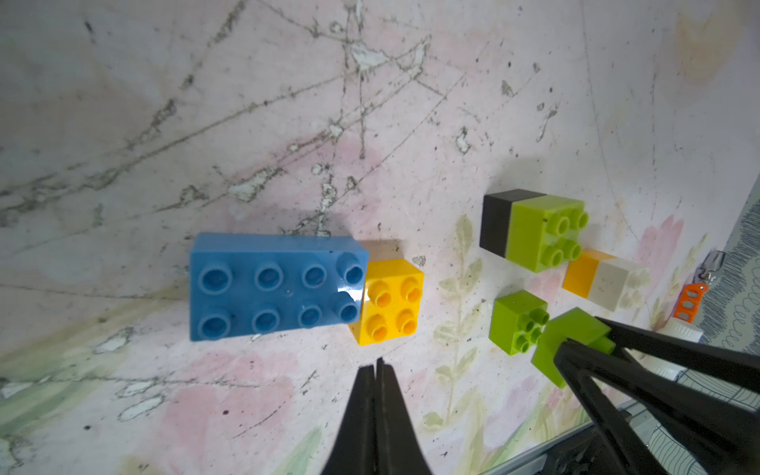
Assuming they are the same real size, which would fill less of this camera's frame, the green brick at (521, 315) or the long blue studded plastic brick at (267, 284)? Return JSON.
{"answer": "the green brick"}
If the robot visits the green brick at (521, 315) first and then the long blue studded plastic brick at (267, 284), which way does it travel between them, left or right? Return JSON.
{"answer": "left"}
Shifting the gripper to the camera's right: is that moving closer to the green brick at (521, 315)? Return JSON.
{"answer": "yes"}
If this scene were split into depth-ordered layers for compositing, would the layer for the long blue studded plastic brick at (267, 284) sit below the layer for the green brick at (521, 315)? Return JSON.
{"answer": "no"}
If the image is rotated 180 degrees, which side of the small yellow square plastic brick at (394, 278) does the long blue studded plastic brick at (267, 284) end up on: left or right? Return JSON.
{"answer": "right"}
